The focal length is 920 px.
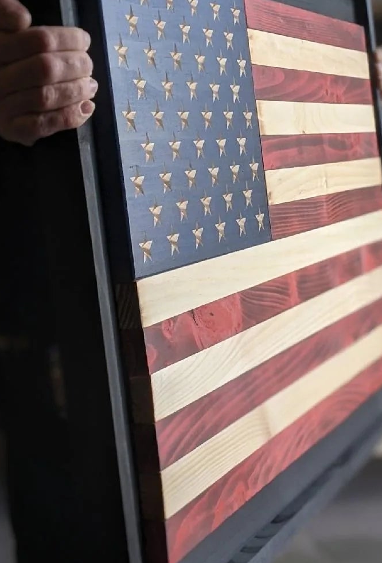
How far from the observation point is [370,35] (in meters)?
1.37

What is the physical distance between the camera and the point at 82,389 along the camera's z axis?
79cm

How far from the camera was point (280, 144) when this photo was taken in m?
1.07

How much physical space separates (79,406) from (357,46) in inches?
30.8

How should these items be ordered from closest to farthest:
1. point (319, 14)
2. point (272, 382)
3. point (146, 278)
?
point (146, 278) < point (272, 382) < point (319, 14)

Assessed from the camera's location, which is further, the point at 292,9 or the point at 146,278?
the point at 292,9

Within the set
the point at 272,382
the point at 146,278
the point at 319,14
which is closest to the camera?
the point at 146,278

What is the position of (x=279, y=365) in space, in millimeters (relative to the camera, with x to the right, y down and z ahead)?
(99, 94, 1050)

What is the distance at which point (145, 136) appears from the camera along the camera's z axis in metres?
0.82

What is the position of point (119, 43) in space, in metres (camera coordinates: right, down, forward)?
(-0.06, -0.21, 0.80)

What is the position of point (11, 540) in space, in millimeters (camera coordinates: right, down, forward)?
(-420, 606, 2255)

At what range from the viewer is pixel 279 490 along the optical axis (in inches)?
42.2

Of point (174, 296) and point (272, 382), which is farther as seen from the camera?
point (272, 382)

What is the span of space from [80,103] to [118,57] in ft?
0.22

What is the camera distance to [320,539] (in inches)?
88.8

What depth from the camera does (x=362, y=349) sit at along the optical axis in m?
1.31

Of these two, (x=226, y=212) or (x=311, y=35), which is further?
(x=311, y=35)

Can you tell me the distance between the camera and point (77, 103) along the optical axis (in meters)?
0.76

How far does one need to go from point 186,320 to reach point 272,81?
13.4 inches

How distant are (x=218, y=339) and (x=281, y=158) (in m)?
0.26

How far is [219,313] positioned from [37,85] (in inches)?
12.1

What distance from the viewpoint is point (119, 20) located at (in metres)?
0.80

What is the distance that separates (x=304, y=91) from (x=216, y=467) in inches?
19.2
